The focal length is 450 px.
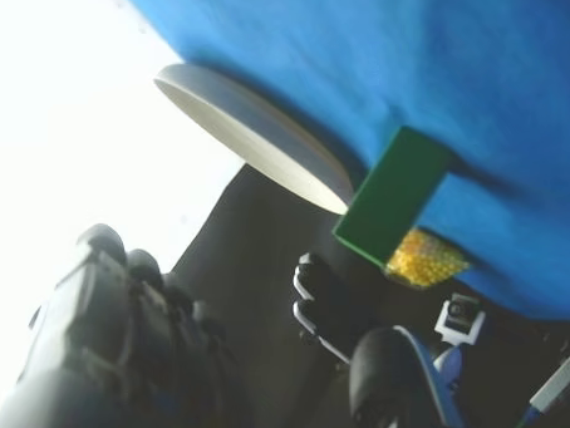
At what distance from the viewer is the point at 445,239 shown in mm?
331

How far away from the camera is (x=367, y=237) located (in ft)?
0.595

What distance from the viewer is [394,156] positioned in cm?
18.5

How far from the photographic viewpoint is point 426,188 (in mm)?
181

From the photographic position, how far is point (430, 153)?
0.597ft

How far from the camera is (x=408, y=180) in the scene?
182 mm
